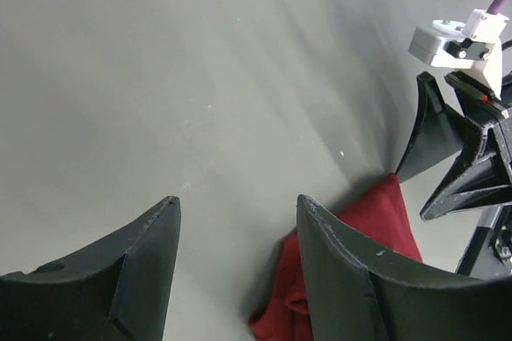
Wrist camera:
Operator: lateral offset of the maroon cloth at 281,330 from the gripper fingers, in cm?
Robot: right by 4.0 centimeters
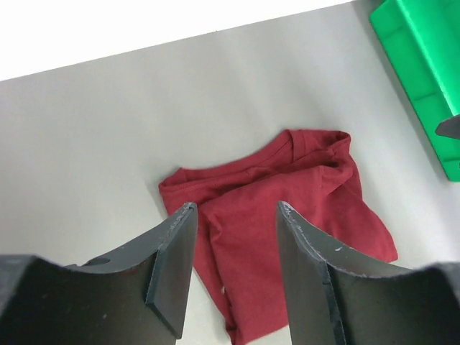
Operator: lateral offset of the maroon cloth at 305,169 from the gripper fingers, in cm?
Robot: right by 8.9 centimeters
